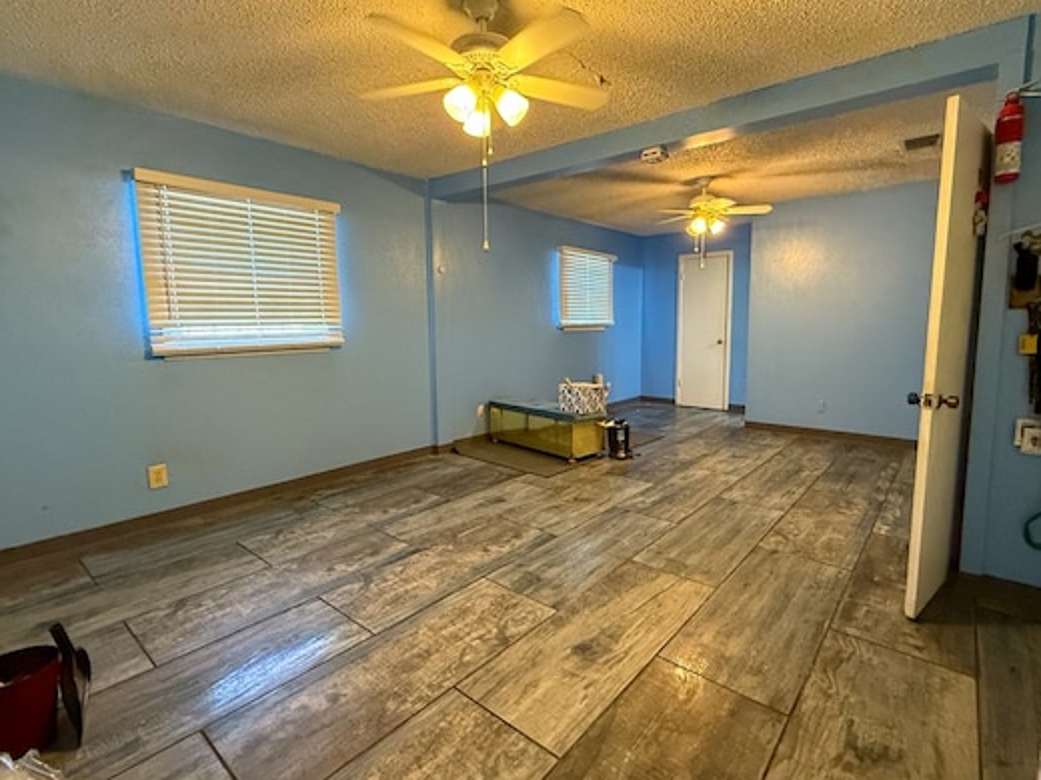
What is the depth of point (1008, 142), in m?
2.010
